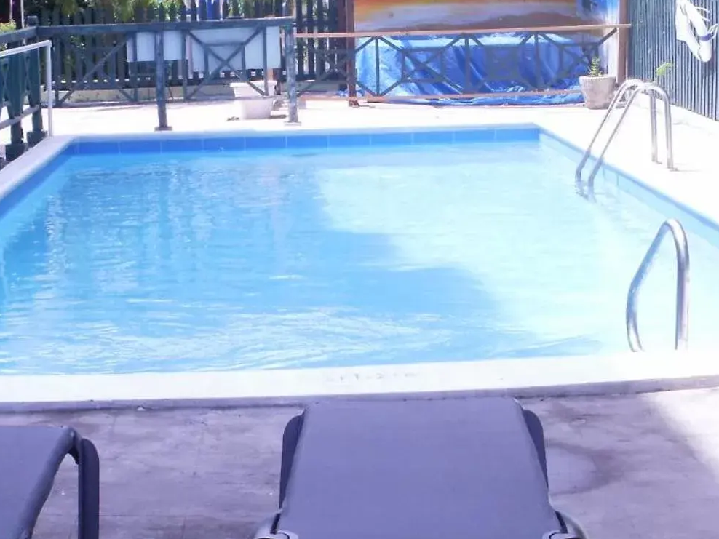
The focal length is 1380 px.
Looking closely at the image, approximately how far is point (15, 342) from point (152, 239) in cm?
292

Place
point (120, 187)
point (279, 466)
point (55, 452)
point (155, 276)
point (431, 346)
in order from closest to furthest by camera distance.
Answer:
point (55, 452) < point (279, 466) < point (431, 346) < point (155, 276) < point (120, 187)

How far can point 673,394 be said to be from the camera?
5168 millimetres

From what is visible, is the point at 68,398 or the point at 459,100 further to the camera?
the point at 459,100

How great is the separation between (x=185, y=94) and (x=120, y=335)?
952cm

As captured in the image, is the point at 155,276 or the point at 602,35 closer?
the point at 155,276

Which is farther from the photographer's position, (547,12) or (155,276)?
(547,12)

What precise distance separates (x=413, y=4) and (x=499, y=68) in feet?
4.61

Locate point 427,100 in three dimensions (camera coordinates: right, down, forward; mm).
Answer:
(852, -2120, 17303)

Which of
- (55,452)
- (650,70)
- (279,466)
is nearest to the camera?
(55,452)

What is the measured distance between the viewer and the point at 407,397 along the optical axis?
5.13 m

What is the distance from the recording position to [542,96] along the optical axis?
17.3 metres

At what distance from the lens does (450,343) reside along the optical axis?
310 inches

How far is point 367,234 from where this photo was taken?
34.7 feet

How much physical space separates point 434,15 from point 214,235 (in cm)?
833

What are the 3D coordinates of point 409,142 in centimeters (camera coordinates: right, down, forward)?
(53, -135, 1466)

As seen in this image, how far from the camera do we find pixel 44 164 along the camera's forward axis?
1231cm

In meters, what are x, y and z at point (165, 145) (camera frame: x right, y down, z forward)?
(-2.02, -1.30, 14.24)

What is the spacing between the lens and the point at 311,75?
62.1 feet

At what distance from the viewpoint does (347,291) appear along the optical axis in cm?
891

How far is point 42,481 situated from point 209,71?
13.2 meters

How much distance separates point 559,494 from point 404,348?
3611 millimetres

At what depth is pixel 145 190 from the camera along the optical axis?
12535 mm
